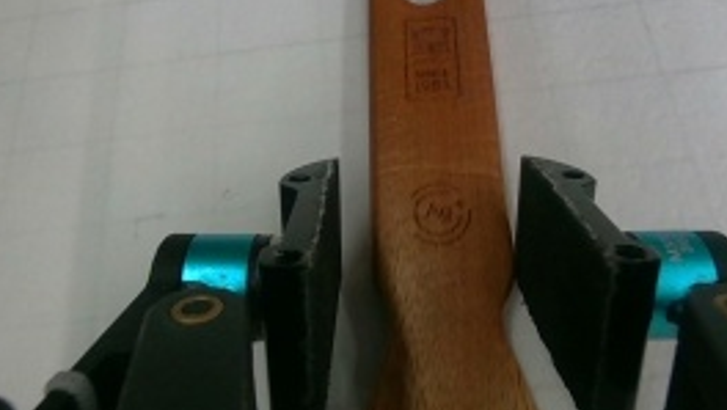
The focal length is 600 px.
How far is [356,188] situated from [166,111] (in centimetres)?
4.8

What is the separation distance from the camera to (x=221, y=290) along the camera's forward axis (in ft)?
0.220

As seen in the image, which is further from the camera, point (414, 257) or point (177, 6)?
point (177, 6)

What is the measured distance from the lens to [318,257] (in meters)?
0.074

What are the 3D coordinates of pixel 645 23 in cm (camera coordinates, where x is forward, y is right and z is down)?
(12.8, 6.2, -4.0)

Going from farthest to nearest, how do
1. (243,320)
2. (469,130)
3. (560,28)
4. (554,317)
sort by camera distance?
(560,28) → (469,130) → (554,317) → (243,320)

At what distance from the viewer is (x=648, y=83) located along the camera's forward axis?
0.402 feet

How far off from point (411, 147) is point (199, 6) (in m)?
0.071

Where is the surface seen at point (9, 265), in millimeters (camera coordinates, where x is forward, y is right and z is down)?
(123, -72, 12)

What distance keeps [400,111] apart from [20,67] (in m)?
0.098

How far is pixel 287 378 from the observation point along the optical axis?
72 mm

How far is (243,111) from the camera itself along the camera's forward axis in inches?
5.16

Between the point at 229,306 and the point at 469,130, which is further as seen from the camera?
the point at 469,130

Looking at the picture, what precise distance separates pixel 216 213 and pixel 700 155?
0.097 metres

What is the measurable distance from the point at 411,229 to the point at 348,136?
0.120 feet

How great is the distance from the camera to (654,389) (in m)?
0.090

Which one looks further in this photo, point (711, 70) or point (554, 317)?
point (711, 70)

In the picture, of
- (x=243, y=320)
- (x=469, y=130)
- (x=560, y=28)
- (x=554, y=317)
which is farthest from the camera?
(x=560, y=28)

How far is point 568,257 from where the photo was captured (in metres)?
0.076

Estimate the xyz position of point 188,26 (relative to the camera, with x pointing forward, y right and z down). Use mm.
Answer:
(142, -42, -43)

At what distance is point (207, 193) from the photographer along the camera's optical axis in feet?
0.408

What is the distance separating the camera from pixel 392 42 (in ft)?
0.372

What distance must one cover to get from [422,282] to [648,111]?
6.4 centimetres
